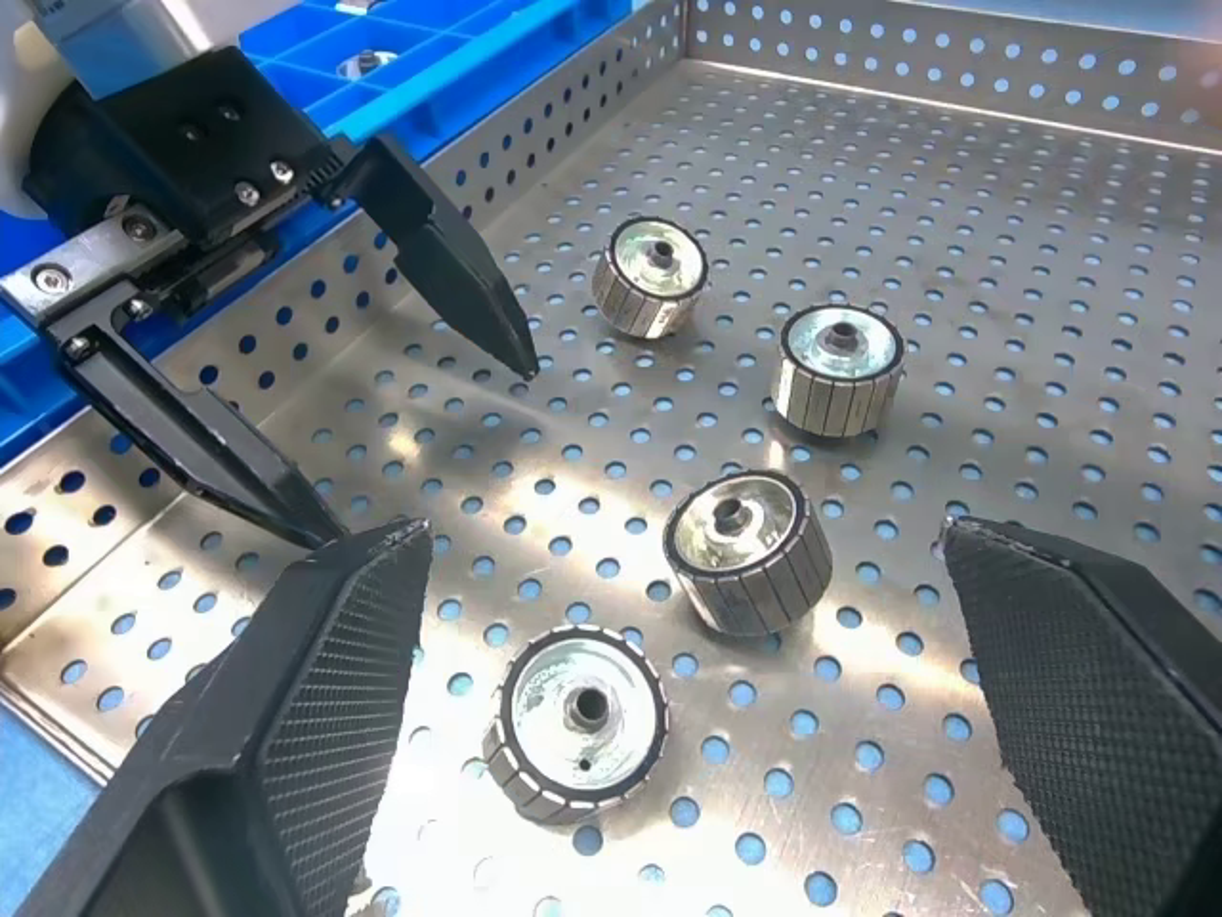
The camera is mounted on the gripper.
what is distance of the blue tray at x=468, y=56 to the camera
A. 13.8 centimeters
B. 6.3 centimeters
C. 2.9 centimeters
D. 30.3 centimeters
D.
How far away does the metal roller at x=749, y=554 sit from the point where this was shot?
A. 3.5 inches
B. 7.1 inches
B.
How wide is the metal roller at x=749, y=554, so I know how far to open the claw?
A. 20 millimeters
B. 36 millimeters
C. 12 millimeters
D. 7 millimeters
B.
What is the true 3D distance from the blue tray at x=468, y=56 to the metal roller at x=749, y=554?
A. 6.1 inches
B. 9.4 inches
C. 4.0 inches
B.
